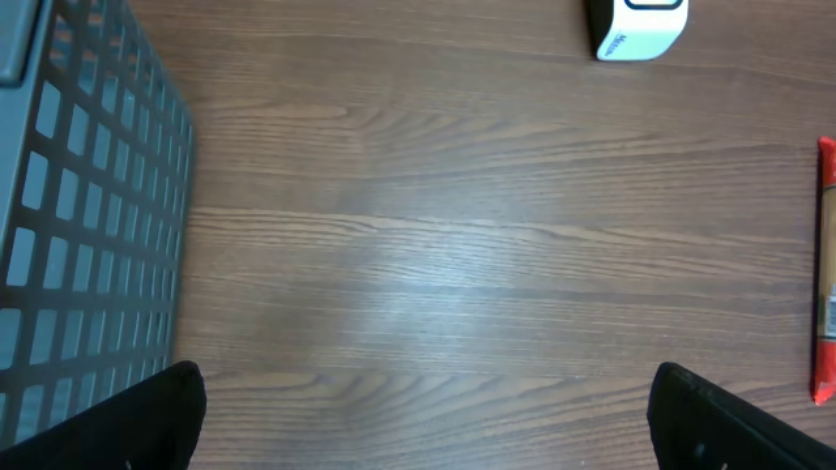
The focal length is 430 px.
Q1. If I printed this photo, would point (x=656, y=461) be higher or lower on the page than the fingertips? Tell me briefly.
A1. In the photo, point (x=656, y=461) appears lower than the fingertips.

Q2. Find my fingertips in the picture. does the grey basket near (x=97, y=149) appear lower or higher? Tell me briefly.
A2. In the picture, the grey basket near (x=97, y=149) appears higher than the fingertips.

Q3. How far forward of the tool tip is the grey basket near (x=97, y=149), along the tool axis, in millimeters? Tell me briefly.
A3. The approach-axis offset between the TCP and the grey basket near (x=97, y=149) is 173 millimeters.

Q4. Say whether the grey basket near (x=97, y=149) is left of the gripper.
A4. Yep

